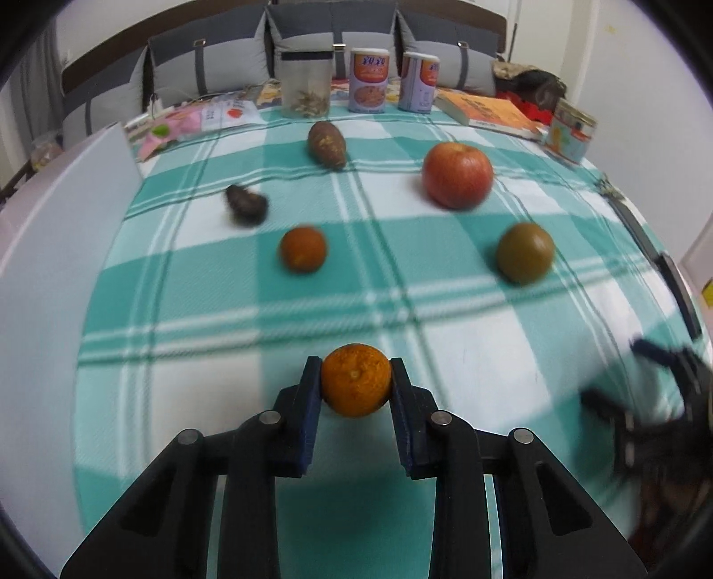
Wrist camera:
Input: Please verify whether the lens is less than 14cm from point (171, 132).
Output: no
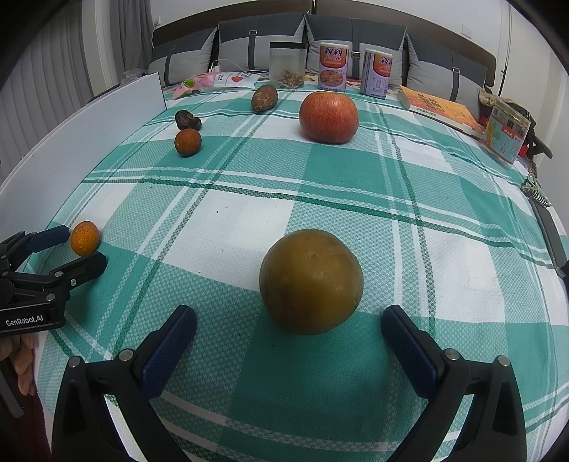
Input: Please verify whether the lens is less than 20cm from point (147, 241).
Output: yes
